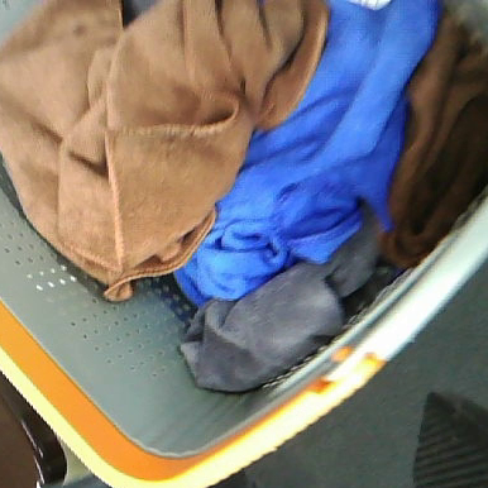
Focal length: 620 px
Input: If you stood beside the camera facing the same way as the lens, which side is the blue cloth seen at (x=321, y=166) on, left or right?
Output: Right.
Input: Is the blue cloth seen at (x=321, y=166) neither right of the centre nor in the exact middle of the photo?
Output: No.
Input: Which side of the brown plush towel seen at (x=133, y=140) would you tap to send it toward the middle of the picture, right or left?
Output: Left.
